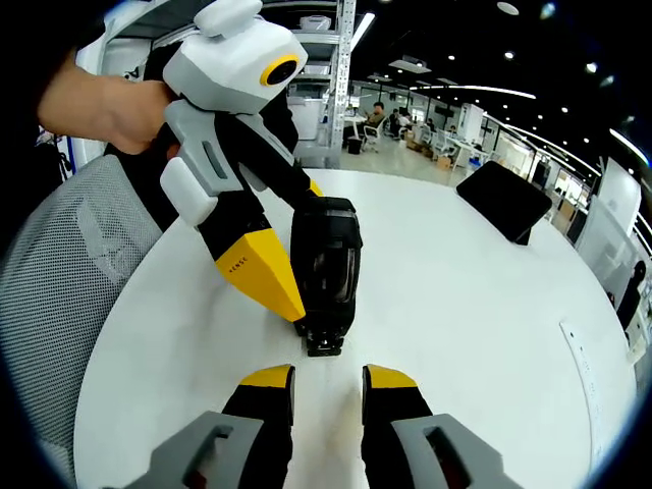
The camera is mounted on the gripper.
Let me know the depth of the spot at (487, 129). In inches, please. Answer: 148.9 in
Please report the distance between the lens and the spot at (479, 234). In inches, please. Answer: 12.5 in
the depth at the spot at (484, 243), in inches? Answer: 11.6 in
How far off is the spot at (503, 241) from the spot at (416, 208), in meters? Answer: 0.190 m
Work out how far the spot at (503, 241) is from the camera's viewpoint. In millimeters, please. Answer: 310 mm
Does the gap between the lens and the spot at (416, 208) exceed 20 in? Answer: No
